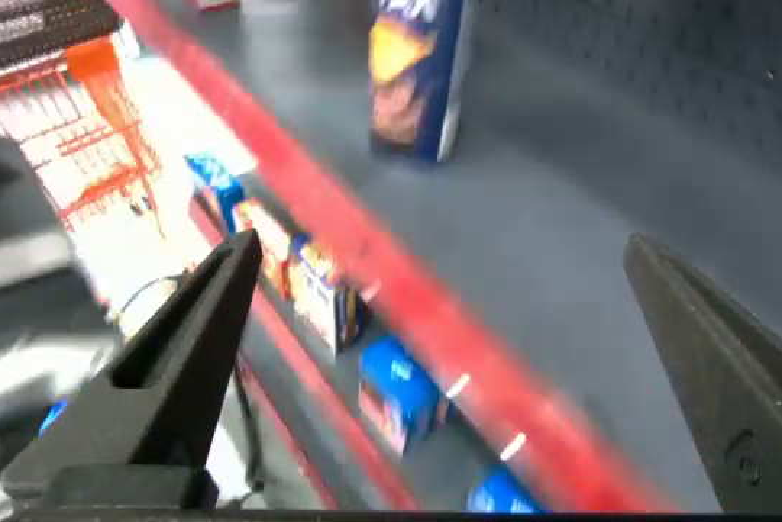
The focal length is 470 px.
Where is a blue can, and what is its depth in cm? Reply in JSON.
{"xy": [422, 29], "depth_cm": 27.5}
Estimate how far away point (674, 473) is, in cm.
21.4
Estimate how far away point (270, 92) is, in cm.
38.1
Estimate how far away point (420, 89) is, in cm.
29.8
